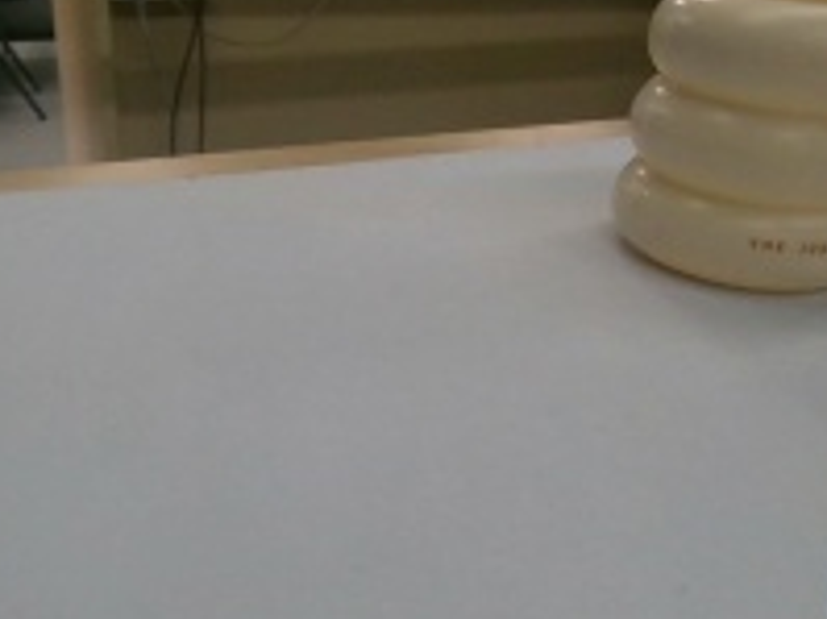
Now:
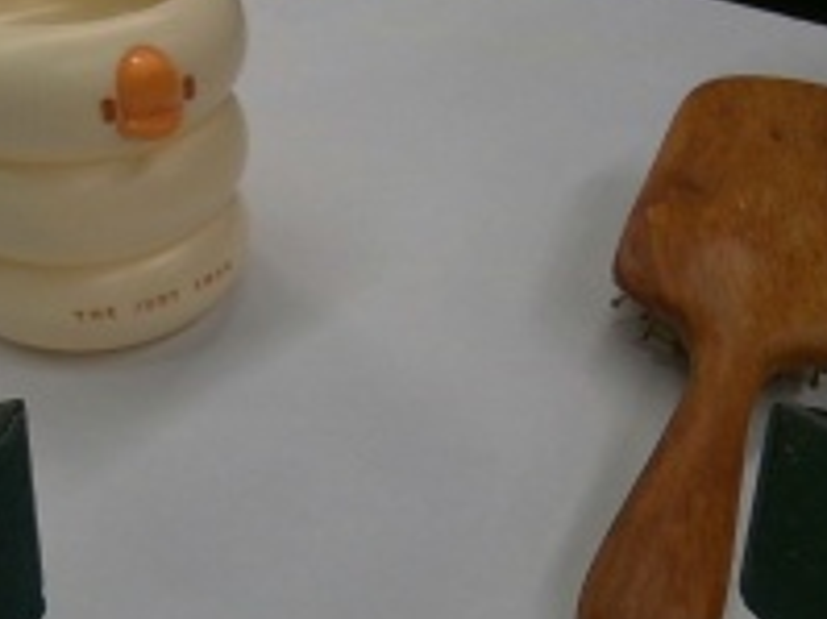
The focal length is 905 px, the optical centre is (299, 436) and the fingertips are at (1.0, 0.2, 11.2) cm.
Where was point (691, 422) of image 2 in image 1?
out of view
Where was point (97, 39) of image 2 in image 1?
out of view
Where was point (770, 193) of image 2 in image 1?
out of view
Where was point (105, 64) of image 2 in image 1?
out of view
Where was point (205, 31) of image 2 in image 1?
out of view
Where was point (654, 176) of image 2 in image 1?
out of view
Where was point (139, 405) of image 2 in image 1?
[767, 328]
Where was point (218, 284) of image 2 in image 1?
out of view
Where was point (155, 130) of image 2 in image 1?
out of view
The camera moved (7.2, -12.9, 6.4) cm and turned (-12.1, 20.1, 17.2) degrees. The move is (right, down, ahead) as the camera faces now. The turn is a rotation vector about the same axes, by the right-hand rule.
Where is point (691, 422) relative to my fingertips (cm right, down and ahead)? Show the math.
Match in image 1: out of view, so can't triangulate
Depth ≈ 23.6 cm
Right of the camera = (x − centre x) × depth ÷ focal length = (691 − 299) × 23.6 ÷ 905 = 10.2 cm
Down from the camera = (y − centre y) × depth ÷ focal length = (422 − 436) × 23.6 ÷ 905 = -0.4 cm
Offset = (right, down, depth) − fingertips = (10.2, -0.4, 23.6) − (1.0, 0.2, 11.2) = (9.2, -0.6, 12.4) cm
If I closed now, would that point be between the fingertips? no
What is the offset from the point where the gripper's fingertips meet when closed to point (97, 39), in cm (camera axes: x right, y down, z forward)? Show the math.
Match in image 1: out of view, so can't triangulate
Depth ≈ 21.8 cm
Right of the camera = (x − centre x) × depth ÷ focal length = (97 − 299) × 21.8 ÷ 905 = -4.9 cm
Down from the camera = (y − centre y) × depth ÷ focal length = (39 − 436) × 21.8 ÷ 905 = -9.6 cm
Offset = (right, down, depth) − fingertips = (-4.9, -9.6, 21.8) − (1.0, 0.2, 11.2) = (-5.9, -9.8, 10.6) cm
If I closed now, would that point be between the fingertips? no
